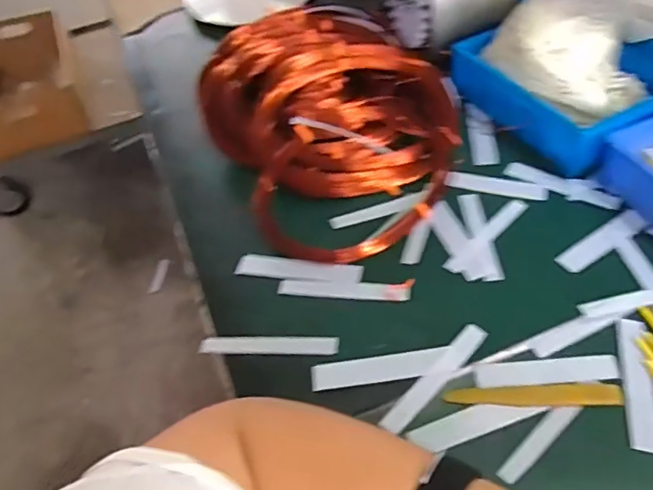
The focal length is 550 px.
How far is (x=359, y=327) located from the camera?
0.447 meters

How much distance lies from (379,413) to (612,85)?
1.395 ft

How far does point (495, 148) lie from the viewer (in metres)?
0.575

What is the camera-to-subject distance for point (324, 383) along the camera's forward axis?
0.412 m

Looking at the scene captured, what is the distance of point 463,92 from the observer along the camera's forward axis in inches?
24.91

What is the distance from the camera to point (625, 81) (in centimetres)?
56.9

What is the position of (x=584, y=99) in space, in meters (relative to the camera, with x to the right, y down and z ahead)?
(0.264, -0.148, 0.551)

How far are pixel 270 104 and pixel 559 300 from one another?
35.2 centimetres

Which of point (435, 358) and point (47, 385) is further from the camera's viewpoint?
point (47, 385)

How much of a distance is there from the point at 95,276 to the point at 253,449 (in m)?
1.439

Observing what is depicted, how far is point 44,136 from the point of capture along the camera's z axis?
176.1 cm

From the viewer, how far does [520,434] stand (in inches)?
15.17

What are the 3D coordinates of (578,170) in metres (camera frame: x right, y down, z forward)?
(0.254, -0.075, 0.540)

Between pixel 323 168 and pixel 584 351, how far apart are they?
12.45 inches

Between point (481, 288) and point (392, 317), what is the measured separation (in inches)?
3.25

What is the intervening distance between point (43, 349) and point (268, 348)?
4.489 ft

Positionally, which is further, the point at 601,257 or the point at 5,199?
the point at 5,199

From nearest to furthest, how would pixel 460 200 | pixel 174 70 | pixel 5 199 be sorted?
1. pixel 460 200
2. pixel 174 70
3. pixel 5 199

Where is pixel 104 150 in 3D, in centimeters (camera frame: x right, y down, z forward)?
(-73.0, -31.1, 189.0)

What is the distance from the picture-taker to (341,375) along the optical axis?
16.41 inches

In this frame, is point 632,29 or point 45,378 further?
point 45,378

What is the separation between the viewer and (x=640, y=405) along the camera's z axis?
38.4 centimetres

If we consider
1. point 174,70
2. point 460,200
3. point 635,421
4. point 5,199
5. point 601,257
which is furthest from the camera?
point 5,199
